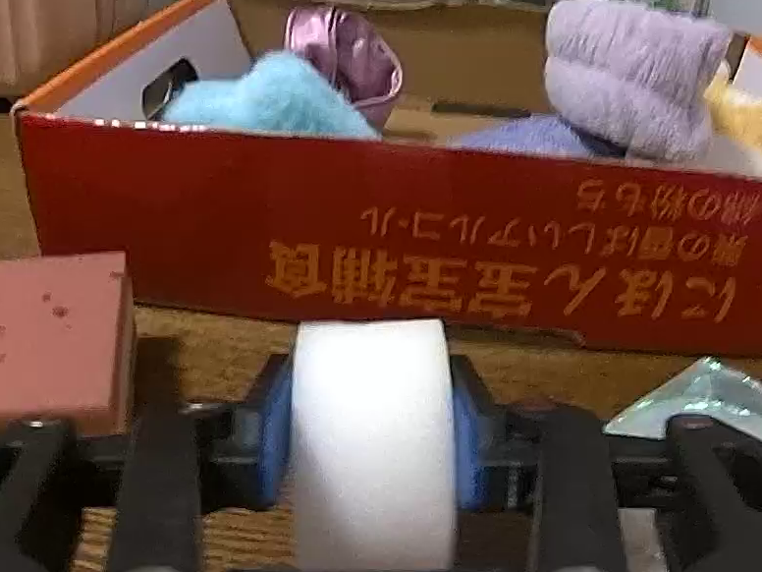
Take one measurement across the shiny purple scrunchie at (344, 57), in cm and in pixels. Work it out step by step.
True size ≈ 7.1 cm
Edge pixels: (294, 6), (398, 96)
Size in the image = √((398 - 294)² + (96 - 6)²) = 138 px
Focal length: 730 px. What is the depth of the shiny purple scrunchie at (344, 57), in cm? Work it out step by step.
Depth = focal length · true size / size in the image = 730 · 7.1 / 138 = 37.6 cm
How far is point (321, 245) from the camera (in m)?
0.229
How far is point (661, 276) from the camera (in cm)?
22.0
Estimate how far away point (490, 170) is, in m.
0.209
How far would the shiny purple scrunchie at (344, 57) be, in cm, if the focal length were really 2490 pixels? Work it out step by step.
Depth = focal length · true size / size in the image = 2490 · 7.1 / 138 = 128.1 cm
